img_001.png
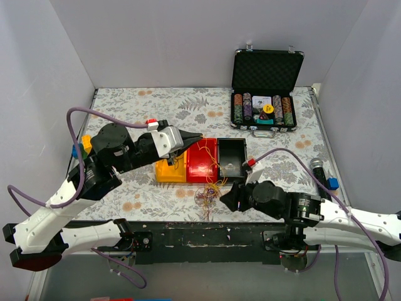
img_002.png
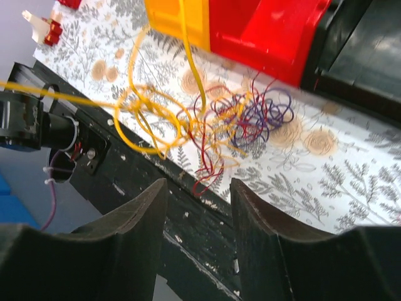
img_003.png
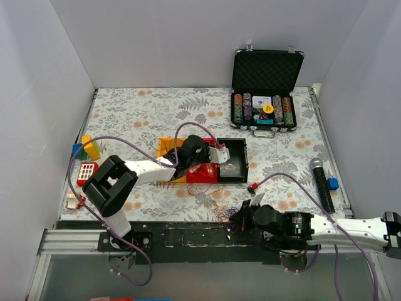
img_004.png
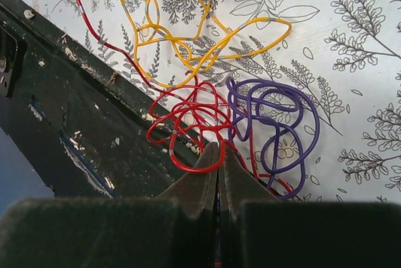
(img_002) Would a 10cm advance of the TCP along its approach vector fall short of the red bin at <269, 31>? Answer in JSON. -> {"result": true}
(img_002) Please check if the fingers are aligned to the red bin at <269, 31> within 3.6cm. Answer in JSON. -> {"result": false}
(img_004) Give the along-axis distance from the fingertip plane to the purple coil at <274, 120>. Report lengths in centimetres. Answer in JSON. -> {"result_cm": 1.3}
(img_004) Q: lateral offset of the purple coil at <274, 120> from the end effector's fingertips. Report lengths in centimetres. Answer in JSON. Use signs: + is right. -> {"right_cm": 2.8}
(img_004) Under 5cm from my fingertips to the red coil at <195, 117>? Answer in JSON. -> {"result": true}
